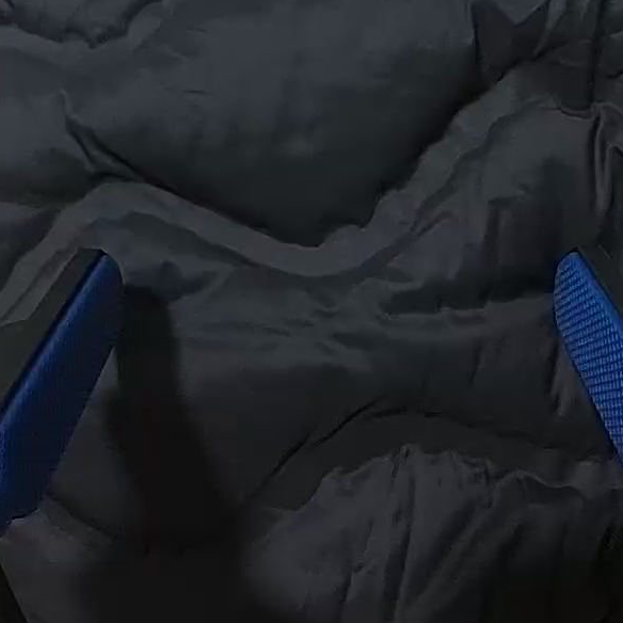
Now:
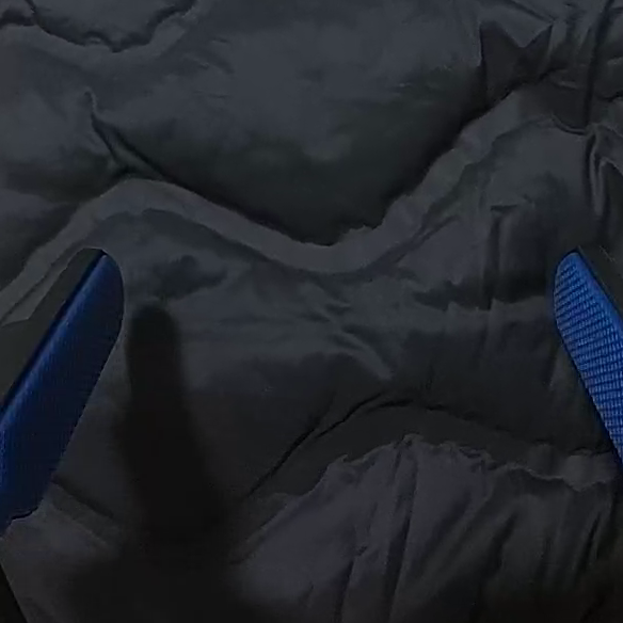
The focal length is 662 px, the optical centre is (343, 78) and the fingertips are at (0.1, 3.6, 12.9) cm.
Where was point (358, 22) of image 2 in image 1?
[341, 3]
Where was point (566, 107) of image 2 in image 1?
[568, 87]
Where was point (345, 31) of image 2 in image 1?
[327, 13]
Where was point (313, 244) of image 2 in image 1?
[298, 246]
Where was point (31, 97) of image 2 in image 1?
[10, 101]
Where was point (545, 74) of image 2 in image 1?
[544, 51]
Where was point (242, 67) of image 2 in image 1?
[220, 58]
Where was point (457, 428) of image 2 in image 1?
[459, 436]
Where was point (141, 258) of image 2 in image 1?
[125, 263]
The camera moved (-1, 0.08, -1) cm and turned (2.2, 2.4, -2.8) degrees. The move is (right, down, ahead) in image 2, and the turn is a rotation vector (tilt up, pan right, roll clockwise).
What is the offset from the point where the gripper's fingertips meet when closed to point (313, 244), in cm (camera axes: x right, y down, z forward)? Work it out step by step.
Match in image 1: (298, 246)
Lens distortion: small
Without the rotation = (298, 246) rotated by (-2.2, -2.4, 2.8) degrees = (261, 271)
Parallax in x = 261 - 313 = -52 px
Pixels from centre = 261 - 343 = -82 px
Depth = (focal length · move right - pixels from centre · move ahead) / parallax = (662 · (-1) - (-82) · (-1)) / (-52) = (-662 - 82) / (-52) = -744 / (-52) = 14.3 cm
Right of the camera = (x - centre x) · depth / focal length = (313 - 343) · 14.3 / 662 = -0.6 cm
Down from the camera = (y - centre y) · depth / focal length = (244 - 78) · 14.3 / 662 = 3.6 cm
From the fingertips = (right, down, depth) - fingertips = (-0.6, 3.6, 14.3) - (0.1, 3.6, 12.9) = (-0.7, 0.0, 1.4) cm
Between the fingers? maybe
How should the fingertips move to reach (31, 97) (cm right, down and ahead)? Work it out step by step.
Match in image 1: (10, 101)
Lens distortion: too large to triangulate
Depth by eye ≈ 16.0 cm
Right of the camera ≈ -8.2 cm
Down from the camera ≈ 0.5 cm
From the fingertips = (right, down, depth) - fingertips = (-8.2, 0.5, 16.0) - (0.1, 3.6, 12.9) = (-8.3, -3.1, 3.1) cm
Between the fingers? no
